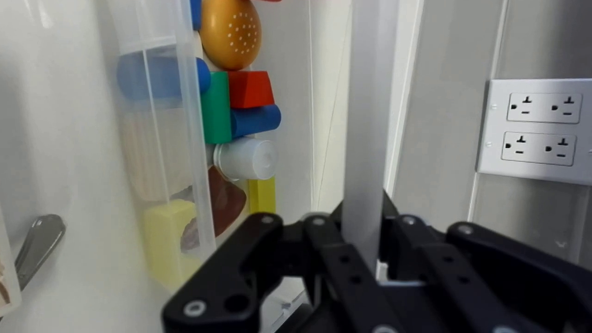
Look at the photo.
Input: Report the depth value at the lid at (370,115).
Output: 0.116 meters.
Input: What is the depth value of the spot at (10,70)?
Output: 0.193 meters.
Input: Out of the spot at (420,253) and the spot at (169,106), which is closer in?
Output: The spot at (420,253).
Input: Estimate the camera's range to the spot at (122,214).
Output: 0.262 meters.
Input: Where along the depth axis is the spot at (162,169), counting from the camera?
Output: 0.273 meters.
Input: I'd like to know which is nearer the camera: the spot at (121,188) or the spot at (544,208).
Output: The spot at (121,188).
